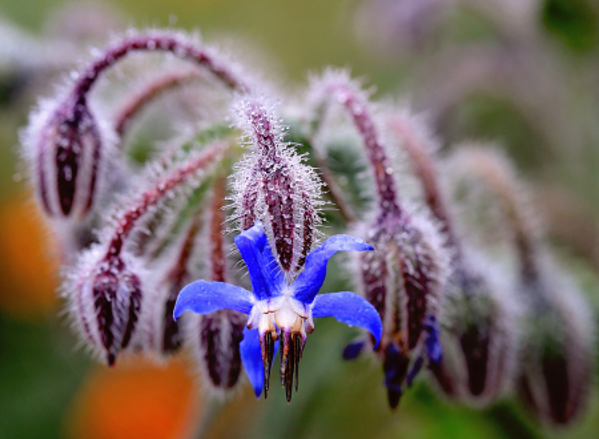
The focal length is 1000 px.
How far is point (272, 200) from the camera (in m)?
0.096
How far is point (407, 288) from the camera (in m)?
0.109
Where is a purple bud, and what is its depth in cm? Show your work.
Position in the image: (220, 323)
Edge pixels: (217, 177), (217, 390)
Apparent size = 390 - 177 = 213 px
Real size: about 2.4 cm
Depth = focal length * real size / apparent size = 1000 * 2.4 / 213 = 11.3 cm
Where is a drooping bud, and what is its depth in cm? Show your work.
Position in the image: (397, 248)
Edge pixels: (346, 75), (394, 407)
Apparent size = sqrt((394 - 346)^2 + (407 - 75)^2) = 335 px
Real size: about 3.7 cm
Depth = focal length * real size / apparent size = 1000 * 3.7 / 335 = 11.0 cm
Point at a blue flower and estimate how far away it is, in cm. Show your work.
Position in the image: (280, 305)
Edge pixels: (176, 315), (365, 299)
Apparent size = sqrt((365 - 176)^2 + (315 - 299)^2) = 190 px
Real size: about 1.8 cm
Depth = focal length * real size / apparent size = 1000 * 1.8 / 190 = 9.5 cm
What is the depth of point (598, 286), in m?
0.166
